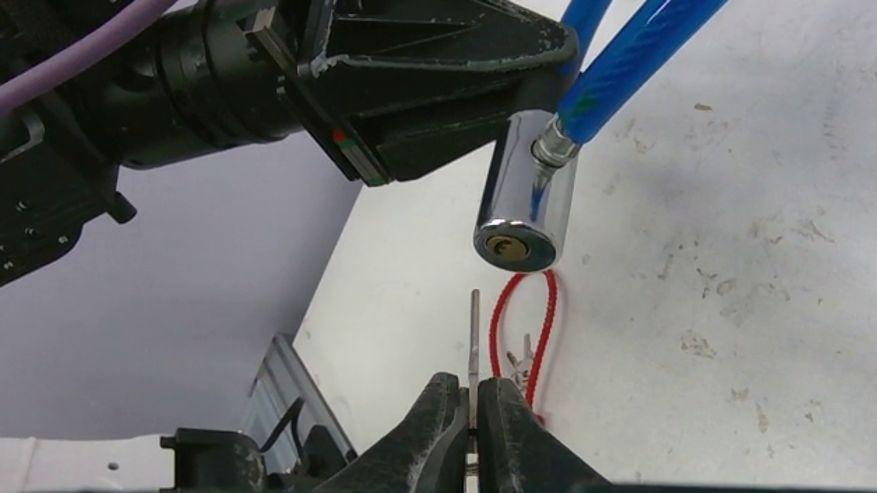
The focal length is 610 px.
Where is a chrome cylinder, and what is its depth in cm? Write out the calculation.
Pixel: (524, 215)
Opposite edges: (512, 269), (544, 111)
Size in pixels = √((544 − 512)² + (269 − 111)²) = 161 px
Physical size ≈ 4.6 cm
Distance from the camera = focal length × physical size / size in pixels = 610 × 4.6 / 161 = 17.4 cm
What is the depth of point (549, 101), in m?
0.178
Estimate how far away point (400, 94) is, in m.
0.198
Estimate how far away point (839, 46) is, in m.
0.293
